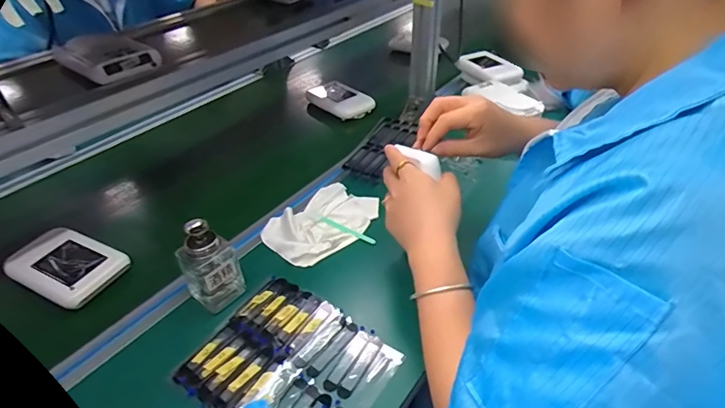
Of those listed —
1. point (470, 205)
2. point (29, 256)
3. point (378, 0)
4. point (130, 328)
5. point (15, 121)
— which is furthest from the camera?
point (378, 0)

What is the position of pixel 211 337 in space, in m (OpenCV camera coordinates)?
(-0.171, 0.151, 0.503)

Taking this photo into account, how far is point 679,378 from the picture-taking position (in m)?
0.240

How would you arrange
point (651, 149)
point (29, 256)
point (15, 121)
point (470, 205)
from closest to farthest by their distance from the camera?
1. point (651, 149)
2. point (15, 121)
3. point (29, 256)
4. point (470, 205)

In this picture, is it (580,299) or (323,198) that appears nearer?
(580,299)

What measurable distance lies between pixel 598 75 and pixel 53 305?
0.621m

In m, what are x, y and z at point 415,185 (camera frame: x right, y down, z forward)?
(0.058, -0.020, 0.484)

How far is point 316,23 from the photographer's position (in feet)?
2.499

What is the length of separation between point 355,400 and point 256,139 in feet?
2.110

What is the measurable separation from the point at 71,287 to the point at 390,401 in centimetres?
39.6

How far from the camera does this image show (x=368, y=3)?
838 millimetres

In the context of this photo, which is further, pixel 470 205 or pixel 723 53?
pixel 470 205

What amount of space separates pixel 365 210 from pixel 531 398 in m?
0.423

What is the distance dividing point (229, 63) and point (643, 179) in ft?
1.814

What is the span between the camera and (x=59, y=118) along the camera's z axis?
0.480 m

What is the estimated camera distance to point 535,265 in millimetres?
282

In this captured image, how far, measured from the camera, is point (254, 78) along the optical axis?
1.070 m

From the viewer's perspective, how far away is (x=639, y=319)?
24.0cm

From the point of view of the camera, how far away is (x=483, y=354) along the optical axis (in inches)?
12.56

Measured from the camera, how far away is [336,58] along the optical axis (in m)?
1.351

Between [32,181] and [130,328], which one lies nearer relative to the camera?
[130,328]

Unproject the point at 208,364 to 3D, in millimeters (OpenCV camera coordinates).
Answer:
(-164, 171, 473)

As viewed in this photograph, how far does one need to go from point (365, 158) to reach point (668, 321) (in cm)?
58.0
